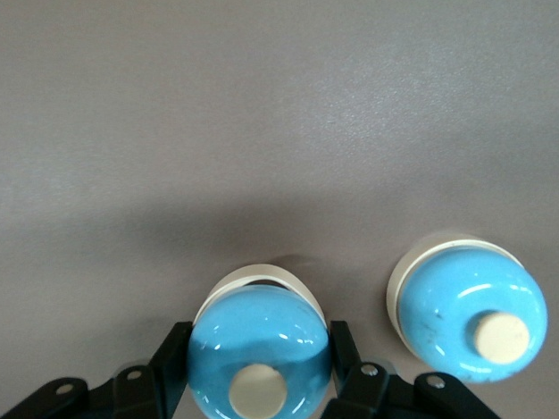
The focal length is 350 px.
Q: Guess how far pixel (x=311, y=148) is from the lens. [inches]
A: It's about 6.4 in away.
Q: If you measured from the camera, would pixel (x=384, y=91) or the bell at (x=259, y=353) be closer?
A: Should be the bell at (x=259, y=353).
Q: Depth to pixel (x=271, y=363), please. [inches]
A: About 4.7 in from the camera.
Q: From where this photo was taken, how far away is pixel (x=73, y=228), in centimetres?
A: 17.6 cm.
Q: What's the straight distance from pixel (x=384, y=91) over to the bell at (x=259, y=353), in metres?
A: It comes to 0.124 m.
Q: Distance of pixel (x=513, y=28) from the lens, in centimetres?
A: It's 15.1 cm away.
